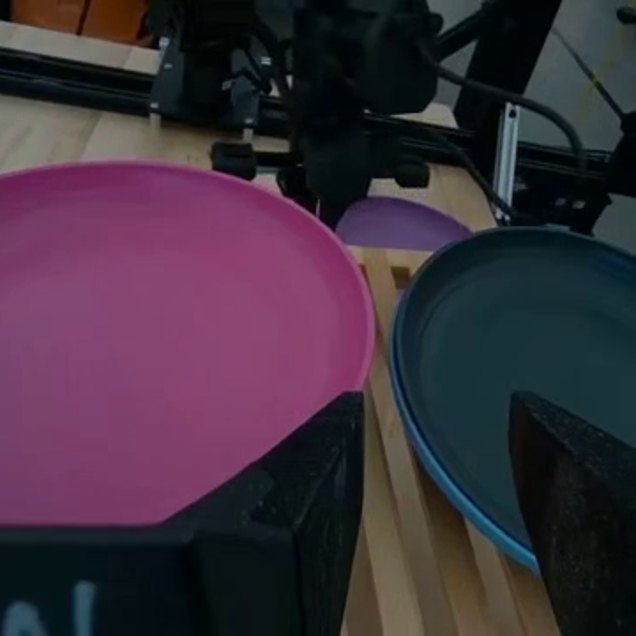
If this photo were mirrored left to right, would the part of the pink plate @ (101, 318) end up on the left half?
No

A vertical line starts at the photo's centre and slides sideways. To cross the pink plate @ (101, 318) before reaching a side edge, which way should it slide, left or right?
Left

